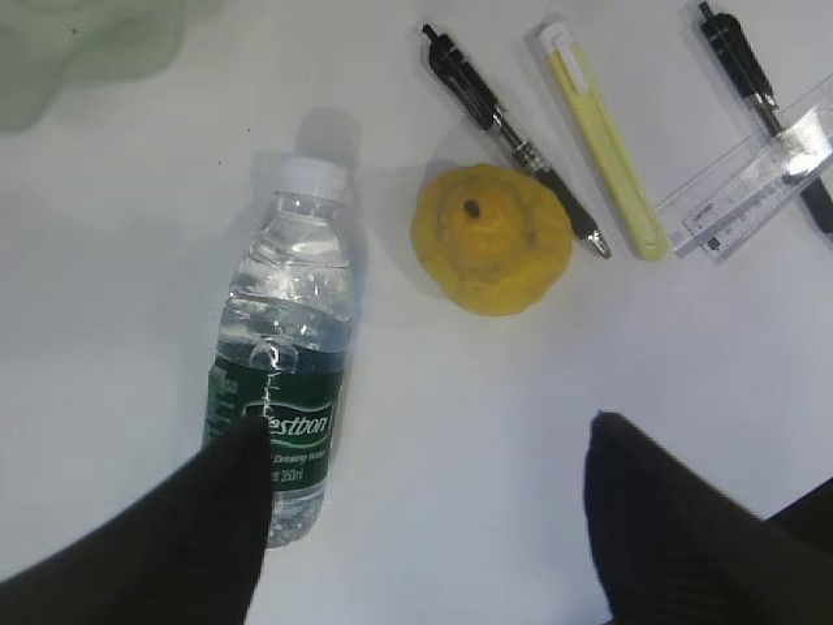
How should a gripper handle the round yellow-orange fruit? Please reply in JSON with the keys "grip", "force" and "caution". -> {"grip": "close the jaws evenly around opposite sides of the fruit", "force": "gentle", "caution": "avoid squeezing hard enough to bruise or puncture the skin"}
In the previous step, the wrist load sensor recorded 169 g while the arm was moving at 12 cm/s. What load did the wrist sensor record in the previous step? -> The wrist sensor recorded a load of 169 g.
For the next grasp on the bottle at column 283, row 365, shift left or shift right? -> I'm going with left.
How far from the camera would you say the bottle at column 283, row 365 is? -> Roughly 27.8 centimeters.
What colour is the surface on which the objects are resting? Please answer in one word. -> White
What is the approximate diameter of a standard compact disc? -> About 12 centimetres
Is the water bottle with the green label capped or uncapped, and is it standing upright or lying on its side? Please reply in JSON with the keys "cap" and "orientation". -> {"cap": "capped", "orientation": "lying on its side"}
